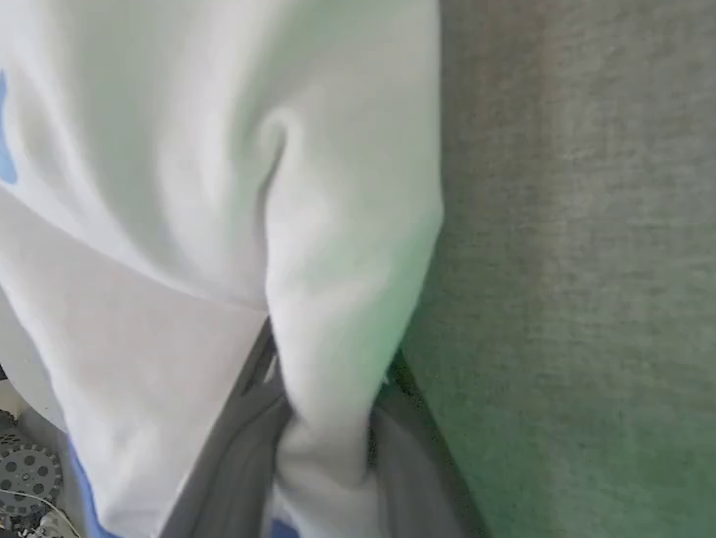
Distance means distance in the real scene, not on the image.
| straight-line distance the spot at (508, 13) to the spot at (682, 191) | 4.5 centimetres |
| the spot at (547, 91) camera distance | 8.8 centimetres |
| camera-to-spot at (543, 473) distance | 9.5 centimetres |
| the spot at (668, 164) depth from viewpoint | 7.8 centimetres |
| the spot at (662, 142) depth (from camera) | 7.8 centimetres |
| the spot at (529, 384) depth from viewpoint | 9.6 centimetres |
